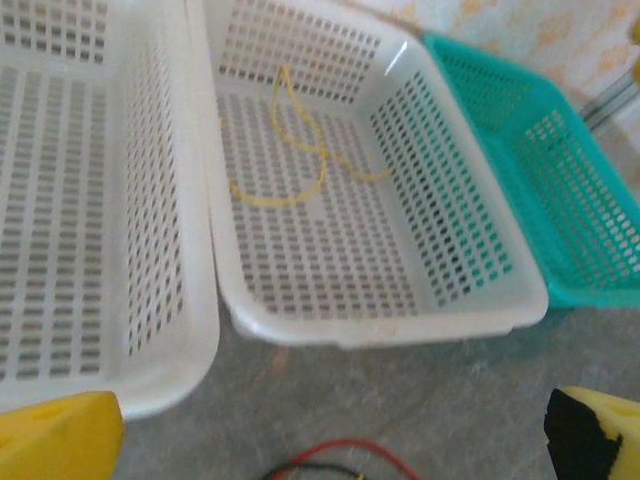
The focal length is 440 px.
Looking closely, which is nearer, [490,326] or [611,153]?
[490,326]

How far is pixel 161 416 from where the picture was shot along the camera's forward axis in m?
0.27

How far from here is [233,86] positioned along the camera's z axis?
0.45m

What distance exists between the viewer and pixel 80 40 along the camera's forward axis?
36.4 cm

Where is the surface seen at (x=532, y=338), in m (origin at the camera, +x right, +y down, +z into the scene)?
(0.233, 0.108, 0.467)

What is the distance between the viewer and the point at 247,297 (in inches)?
8.79

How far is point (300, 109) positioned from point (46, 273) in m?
0.30

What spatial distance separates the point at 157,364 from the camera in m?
0.21

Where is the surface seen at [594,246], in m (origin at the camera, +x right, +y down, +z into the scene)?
(0.350, 0.008, 0.545)

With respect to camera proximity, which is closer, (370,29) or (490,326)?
(490,326)

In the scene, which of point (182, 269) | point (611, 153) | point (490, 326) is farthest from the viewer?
point (611, 153)

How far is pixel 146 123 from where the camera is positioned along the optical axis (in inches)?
12.42

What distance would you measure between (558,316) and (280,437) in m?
0.38

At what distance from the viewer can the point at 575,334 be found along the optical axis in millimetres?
506

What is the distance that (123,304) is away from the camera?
0.28 m

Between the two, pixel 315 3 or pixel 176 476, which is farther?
pixel 315 3

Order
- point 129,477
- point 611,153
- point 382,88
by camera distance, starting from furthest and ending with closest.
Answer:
point 611,153
point 382,88
point 129,477

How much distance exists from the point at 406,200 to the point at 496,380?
0.20 m

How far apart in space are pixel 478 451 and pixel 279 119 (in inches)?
14.63

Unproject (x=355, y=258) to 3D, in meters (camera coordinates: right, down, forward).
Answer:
(0.034, 0.018, 0.406)

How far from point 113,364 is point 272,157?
0.24 m

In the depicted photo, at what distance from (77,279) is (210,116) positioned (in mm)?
139

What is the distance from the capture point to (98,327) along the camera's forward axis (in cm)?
28.0
